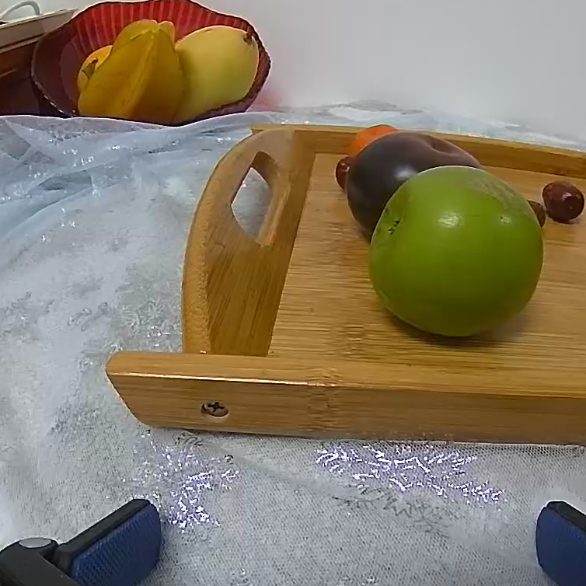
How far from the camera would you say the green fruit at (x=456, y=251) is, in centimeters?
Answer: 17.4
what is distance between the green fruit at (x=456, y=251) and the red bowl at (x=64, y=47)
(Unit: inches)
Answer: 18.5
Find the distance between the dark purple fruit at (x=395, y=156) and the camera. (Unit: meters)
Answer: 0.235
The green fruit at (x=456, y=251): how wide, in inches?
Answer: 2.2
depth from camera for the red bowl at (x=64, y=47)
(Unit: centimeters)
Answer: 42.9
